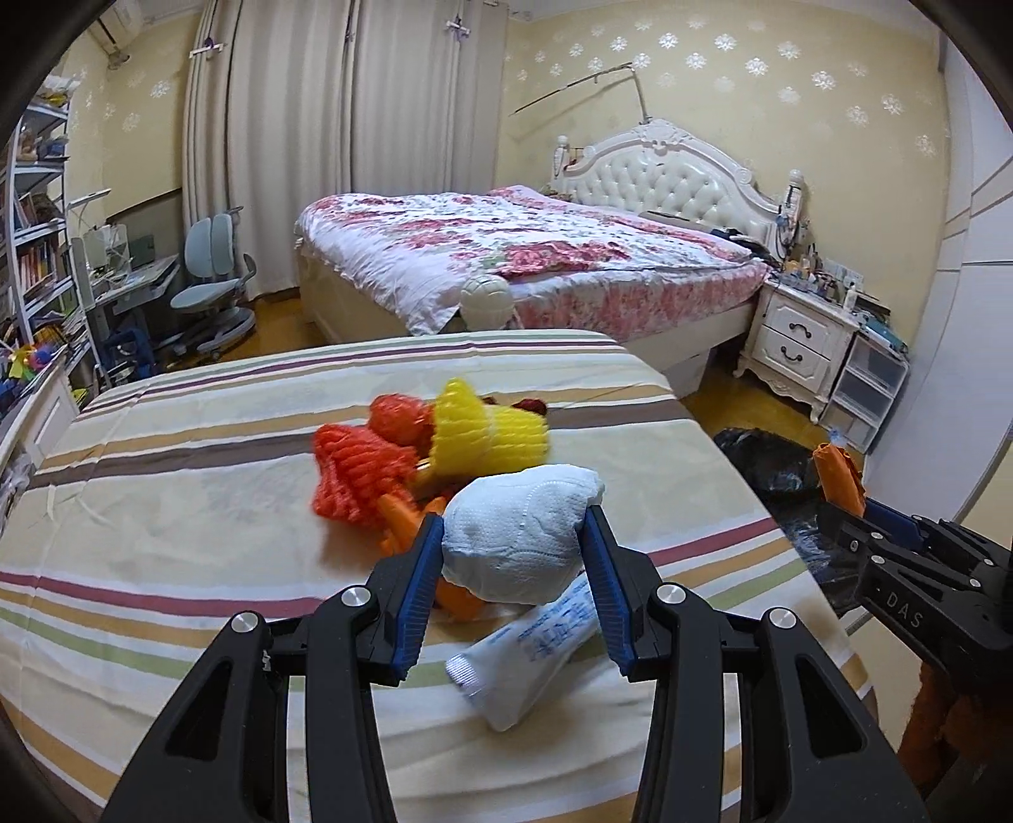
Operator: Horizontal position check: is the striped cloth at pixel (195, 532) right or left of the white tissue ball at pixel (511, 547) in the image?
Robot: Left
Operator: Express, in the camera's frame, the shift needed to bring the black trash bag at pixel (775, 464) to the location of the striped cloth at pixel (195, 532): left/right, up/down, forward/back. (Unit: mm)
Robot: Left by 567 millimeters, down by 21 millimeters, back by 243 millimeters
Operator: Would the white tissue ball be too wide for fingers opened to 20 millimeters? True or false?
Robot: True
